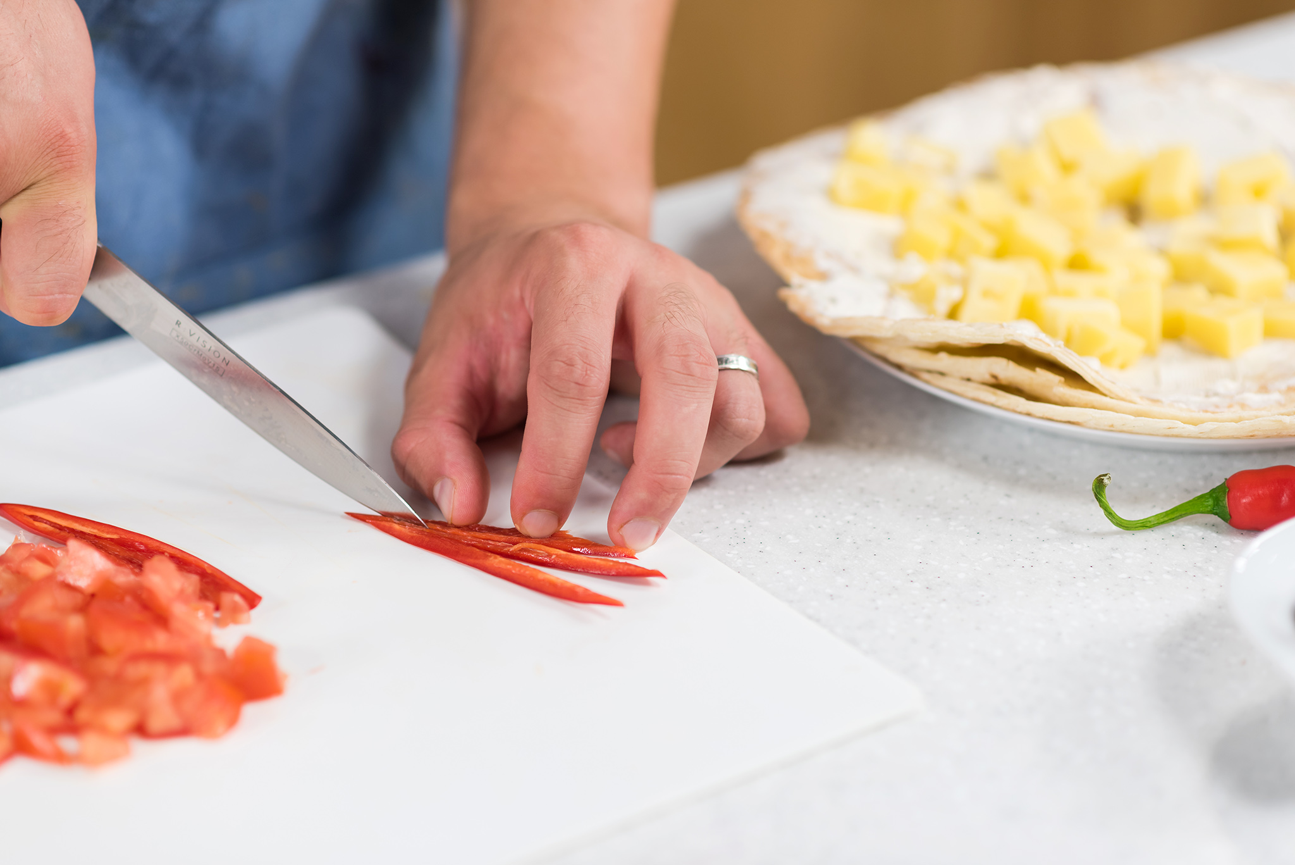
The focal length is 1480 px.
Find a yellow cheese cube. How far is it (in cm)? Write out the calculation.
Location: (1075, 314)
Endpoints: (1039, 317), (1119, 310)
Size in the image = sqrt((1119 - 1039)^2 + (317 - 310)^2) = 80 px
Real size ≈ 2.1 cm
Distance from the camera = focal length * real size / size in the image = 1480 * 2.1 / 80 = 38.9 cm
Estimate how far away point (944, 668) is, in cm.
31.4
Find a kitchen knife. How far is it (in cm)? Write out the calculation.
Location: (236, 383)
Endpoints: (91, 269), (422, 522)
Size in the image = sqrt((422 - 91)^2 + (522 - 269)^2) = 417 px
Real size ≈ 10.2 cm
Distance from the camera = focal length * real size / size in the image = 1480 * 10.2 / 417 = 36.2 cm
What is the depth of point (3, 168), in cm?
33.0
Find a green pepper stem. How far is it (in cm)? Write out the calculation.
Location: (1172, 514)
Endpoints: (1097, 502), (1227, 507)
Size in the image = sqrt((1227 - 1097)^2 + (507 - 502)^2) = 130 px
Real size ≈ 3.1 cm
Distance from the camera = focal length * real size / size in the image = 1480 * 3.1 / 130 = 35.3 cm
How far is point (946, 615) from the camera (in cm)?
32.9
